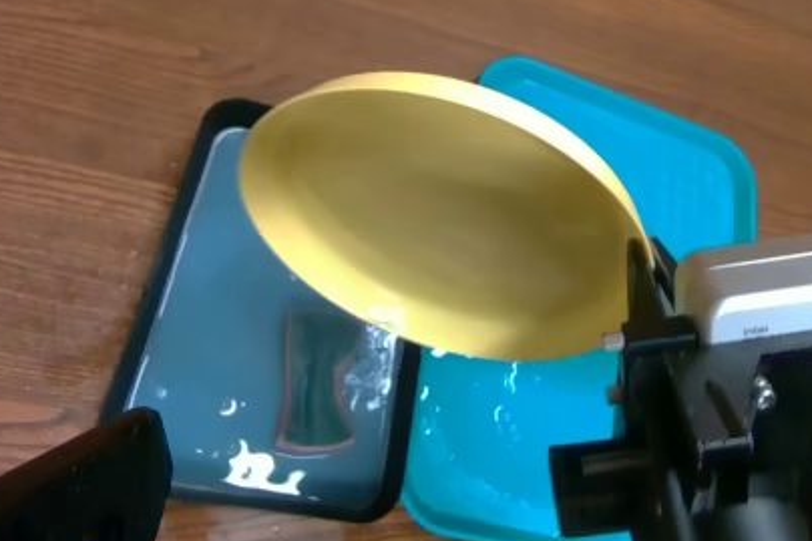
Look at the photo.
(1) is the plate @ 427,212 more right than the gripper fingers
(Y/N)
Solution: N.
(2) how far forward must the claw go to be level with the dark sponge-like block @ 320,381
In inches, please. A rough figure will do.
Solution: Roughly 11in.
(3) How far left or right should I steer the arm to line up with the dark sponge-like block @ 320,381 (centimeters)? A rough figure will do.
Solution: 12cm to the left.
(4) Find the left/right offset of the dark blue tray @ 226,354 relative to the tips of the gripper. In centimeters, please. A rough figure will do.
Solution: 18cm to the left.
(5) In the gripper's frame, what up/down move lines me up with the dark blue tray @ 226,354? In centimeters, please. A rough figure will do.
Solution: 21cm down.
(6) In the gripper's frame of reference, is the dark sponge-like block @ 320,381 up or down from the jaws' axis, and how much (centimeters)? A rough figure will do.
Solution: 23cm down.
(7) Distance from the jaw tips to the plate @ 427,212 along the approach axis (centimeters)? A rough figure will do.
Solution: Roughly 20cm.
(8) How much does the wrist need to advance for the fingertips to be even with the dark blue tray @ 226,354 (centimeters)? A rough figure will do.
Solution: Roughly 28cm.
